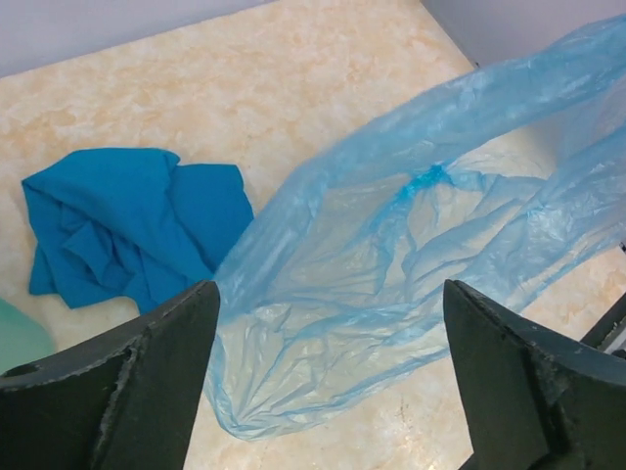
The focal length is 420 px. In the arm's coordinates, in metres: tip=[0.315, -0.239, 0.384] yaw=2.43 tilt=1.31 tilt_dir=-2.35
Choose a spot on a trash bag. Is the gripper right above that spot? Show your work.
Trash bag: pixel (349, 303)
Where the gripper would land: (248, 383)
Gap right in the picture ~ 0.110 m
Gap up in the picture ~ 0.093 m
Picture right, in the arm's axes = (cos(yaw), sin(yaw)) = (cos(2.43), sin(2.43)) = (-0.757, 0.653)
Picture up, in the arm's axes = (-sin(yaw), cos(yaw)) = (-0.653, -0.757)
Move = gap right * picture right + gap up * picture up = 0.110 * (-0.757, 0.653) + 0.093 * (-0.653, -0.757) = (-0.144, 0.001) m
New position = tip + move = (0.315, -0.239) + (-0.144, 0.001) = (0.171, -0.238) m
Distance to move = sqrt((-0.144)**2 + 0.001**2) = 0.144 m
Lined up (within 0.02 m)? 0.144 >= 0.02, so no
